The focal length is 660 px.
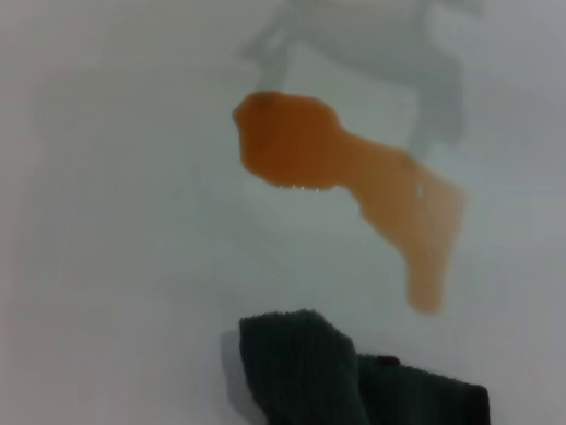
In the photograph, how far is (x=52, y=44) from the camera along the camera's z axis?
11.90 inches

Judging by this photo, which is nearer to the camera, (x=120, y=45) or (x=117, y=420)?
(x=117, y=420)

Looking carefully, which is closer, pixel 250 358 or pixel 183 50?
pixel 250 358

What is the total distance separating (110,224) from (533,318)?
0.569 ft

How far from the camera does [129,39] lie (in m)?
0.312

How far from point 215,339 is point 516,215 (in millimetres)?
146

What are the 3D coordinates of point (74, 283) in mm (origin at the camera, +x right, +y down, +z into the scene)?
(-77, 26, 247)

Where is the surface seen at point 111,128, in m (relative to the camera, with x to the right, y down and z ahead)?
(-0.073, -0.036, 0.285)

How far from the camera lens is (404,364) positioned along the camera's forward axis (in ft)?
0.827

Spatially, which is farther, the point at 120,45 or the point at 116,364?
the point at 120,45

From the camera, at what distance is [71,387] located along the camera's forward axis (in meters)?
0.228

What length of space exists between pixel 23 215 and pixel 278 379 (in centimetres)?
11.9

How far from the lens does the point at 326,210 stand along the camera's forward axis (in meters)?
0.282

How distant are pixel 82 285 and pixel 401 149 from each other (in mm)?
152

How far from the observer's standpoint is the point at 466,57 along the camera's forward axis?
34.4cm

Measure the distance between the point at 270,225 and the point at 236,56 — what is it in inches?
3.68

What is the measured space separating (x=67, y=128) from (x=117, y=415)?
12.3cm

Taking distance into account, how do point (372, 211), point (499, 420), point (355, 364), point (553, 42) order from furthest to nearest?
point (553, 42)
point (372, 211)
point (499, 420)
point (355, 364)

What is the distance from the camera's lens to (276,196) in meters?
0.281

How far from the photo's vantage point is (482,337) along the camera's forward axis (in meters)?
0.264

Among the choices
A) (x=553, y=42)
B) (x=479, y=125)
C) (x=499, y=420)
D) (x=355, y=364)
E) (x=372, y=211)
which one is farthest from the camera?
(x=553, y=42)

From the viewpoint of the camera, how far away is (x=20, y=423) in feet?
0.719

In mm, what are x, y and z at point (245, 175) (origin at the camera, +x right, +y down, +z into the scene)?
(-16, -16, 284)
